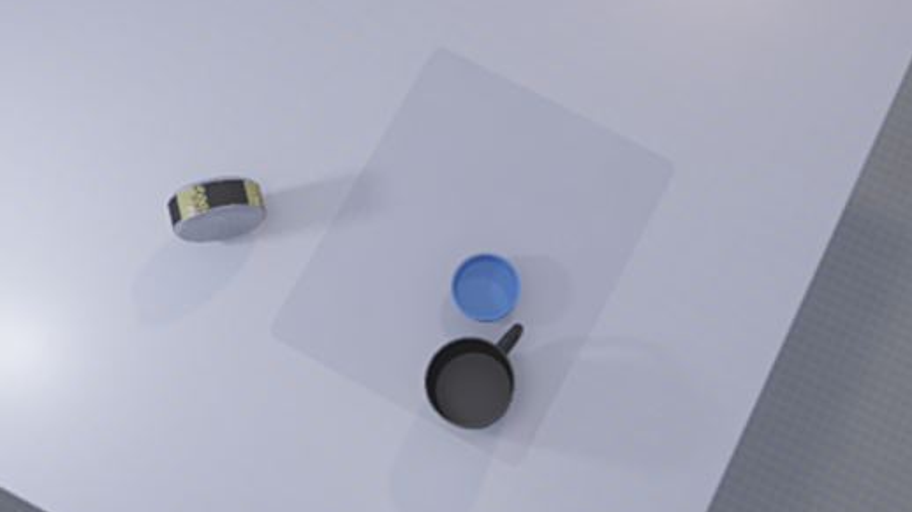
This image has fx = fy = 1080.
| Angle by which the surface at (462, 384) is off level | 0° |
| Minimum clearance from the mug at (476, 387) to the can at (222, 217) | 21.2 centimeters |
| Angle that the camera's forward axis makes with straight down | 14° |
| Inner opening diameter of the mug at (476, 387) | 7.5 centimeters |
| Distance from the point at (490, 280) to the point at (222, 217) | 25.2 centimeters |
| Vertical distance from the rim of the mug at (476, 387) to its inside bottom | 6.7 centimeters |
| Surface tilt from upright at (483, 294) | 90° |
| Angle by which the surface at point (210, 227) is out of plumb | 0° |
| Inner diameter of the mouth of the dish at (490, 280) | 6.0 centimeters |
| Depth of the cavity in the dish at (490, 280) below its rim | 1.8 centimeters |
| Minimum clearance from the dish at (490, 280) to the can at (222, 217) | 18.4 centimeters |
